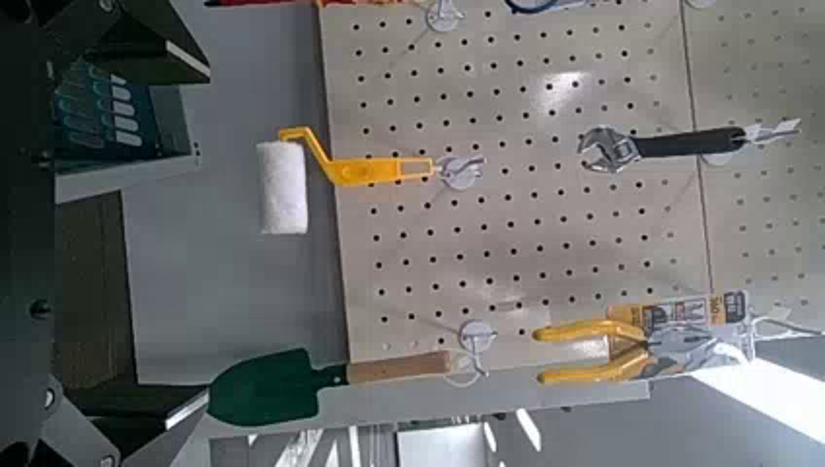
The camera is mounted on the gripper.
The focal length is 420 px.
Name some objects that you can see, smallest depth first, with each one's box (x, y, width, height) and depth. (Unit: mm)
- yellow paint roller: [257, 126, 179, 109]; 361 mm
- yellow pliers: [533, 319, 119, 66]; 365 mm
- beige pegboard: [321, 0, 387, 368]; 450 mm
- beige pegboard: [687, 0, 138, 327]; 456 mm

